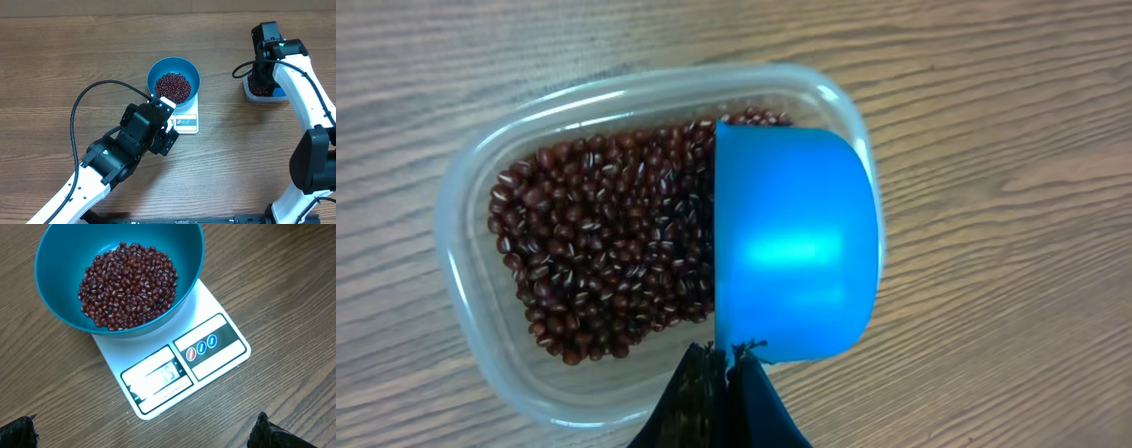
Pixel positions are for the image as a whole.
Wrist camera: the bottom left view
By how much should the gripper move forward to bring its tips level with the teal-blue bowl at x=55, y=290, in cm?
Along the tool axis, the teal-blue bowl at x=55, y=290 sits beyond the tool tip by 17 cm.

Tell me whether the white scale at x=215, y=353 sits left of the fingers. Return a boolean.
False

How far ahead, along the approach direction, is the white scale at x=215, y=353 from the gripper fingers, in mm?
For the fingertips to be even with the white scale at x=215, y=353, the arm must advance 163 mm.

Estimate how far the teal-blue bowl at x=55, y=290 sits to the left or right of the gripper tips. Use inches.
The lateral shift required before the jaws line up with the teal-blue bowl at x=55, y=290 is 4 in left.

